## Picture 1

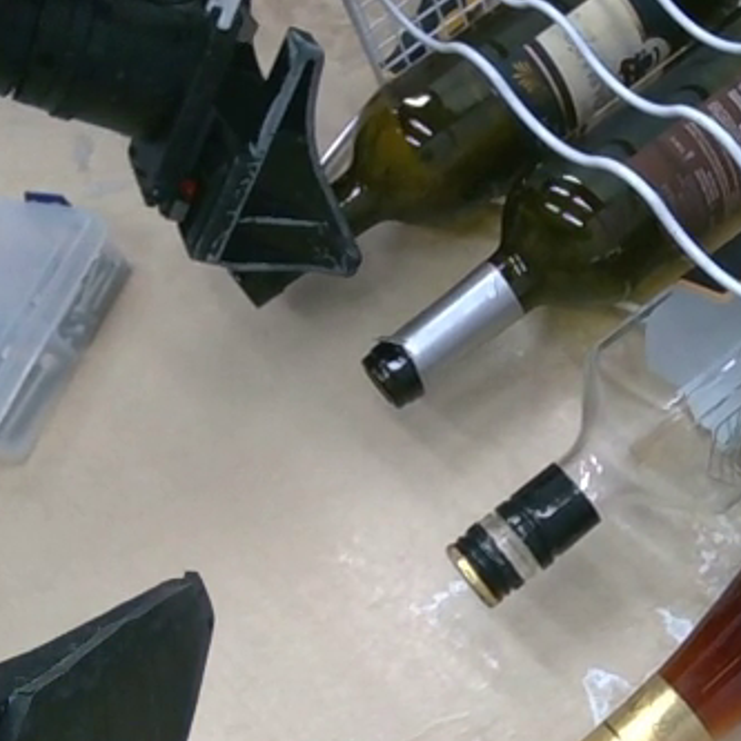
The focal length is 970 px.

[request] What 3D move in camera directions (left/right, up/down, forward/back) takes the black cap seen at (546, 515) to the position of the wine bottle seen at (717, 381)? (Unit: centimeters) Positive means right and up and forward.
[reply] 6.1, 4.9, -0.6
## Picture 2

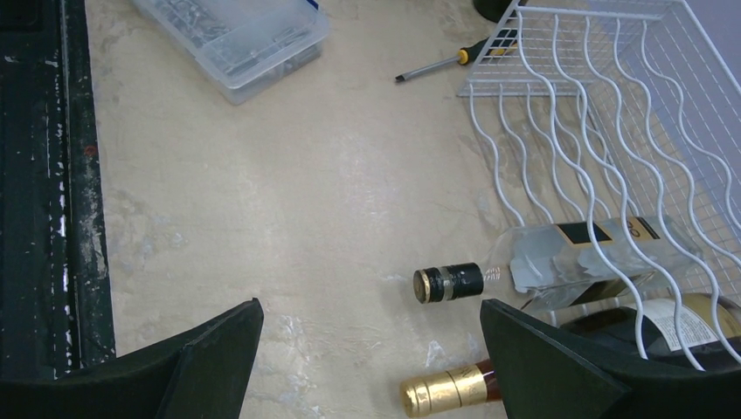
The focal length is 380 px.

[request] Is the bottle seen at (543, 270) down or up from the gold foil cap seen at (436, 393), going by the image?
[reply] up
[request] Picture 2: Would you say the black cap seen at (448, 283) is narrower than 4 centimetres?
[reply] Yes.
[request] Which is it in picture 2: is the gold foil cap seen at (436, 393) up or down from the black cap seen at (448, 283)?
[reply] down
